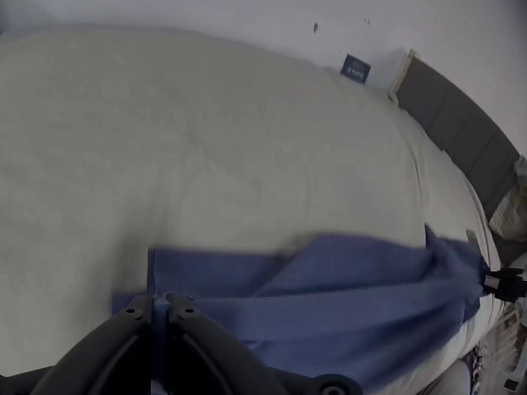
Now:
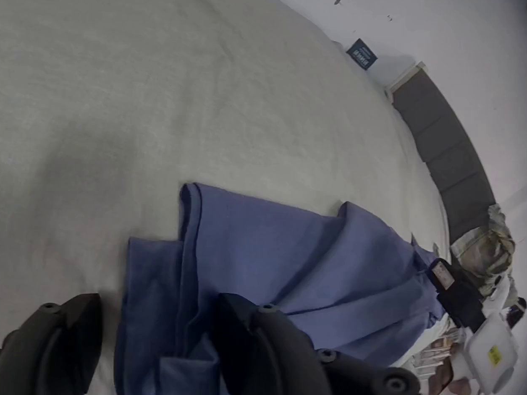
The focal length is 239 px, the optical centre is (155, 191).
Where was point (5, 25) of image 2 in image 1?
[30, 158]
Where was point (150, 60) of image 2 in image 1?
[131, 168]
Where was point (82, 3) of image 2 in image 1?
[80, 129]
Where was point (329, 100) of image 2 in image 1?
[307, 141]
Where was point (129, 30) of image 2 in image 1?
[115, 146]
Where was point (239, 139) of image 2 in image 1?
[200, 212]
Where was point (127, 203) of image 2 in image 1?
[116, 271]
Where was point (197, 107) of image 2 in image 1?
[165, 197]
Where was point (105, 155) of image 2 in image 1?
[102, 243]
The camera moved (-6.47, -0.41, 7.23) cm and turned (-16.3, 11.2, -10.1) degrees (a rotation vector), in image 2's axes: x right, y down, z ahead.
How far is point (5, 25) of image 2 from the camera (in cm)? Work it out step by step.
In image 1: (30, 158)
Lens distortion: too large to triangulate
Depth ≈ 14.5 cm
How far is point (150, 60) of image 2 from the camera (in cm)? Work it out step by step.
In image 1: (131, 168)
Lens distortion: too large to triangulate
Depth ≈ 17.7 cm
